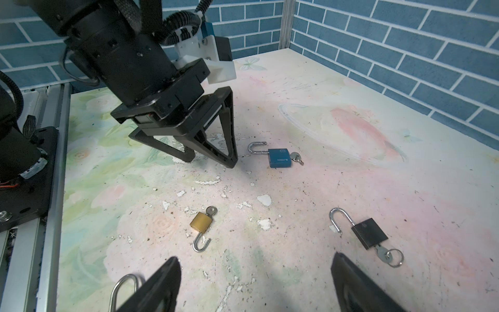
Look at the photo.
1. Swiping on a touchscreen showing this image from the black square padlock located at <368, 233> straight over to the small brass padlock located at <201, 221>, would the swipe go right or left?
Left
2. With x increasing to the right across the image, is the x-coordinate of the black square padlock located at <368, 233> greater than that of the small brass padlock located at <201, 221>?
Yes
